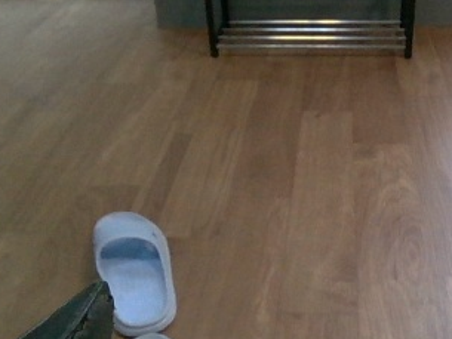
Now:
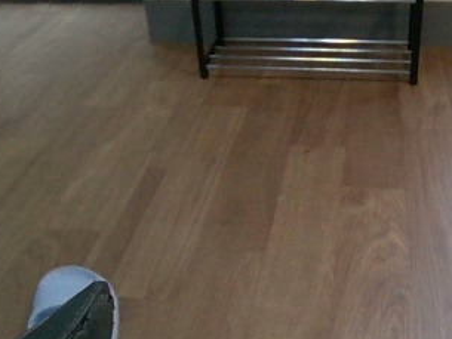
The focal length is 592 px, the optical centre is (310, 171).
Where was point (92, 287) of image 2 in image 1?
on the gripper
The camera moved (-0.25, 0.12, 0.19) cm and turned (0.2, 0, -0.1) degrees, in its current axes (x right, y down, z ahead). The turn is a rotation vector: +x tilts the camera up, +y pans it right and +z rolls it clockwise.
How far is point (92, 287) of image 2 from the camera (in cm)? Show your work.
Match in image 1: it moves with the camera, so can't triangulate
Depth ≈ 9.4 cm
